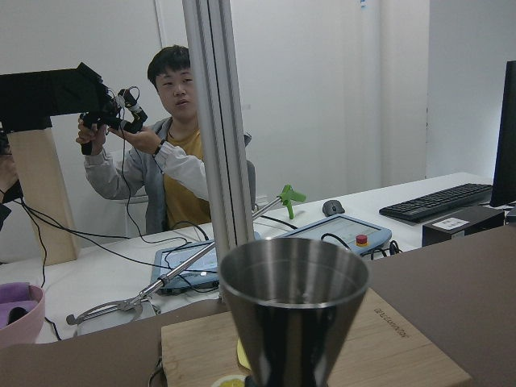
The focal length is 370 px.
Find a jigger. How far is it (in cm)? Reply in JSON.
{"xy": [294, 290], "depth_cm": 16.4}
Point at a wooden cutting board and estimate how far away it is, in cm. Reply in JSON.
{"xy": [385, 352], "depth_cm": 45.5}
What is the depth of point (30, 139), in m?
1.026
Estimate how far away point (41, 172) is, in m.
1.054
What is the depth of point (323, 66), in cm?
264.1
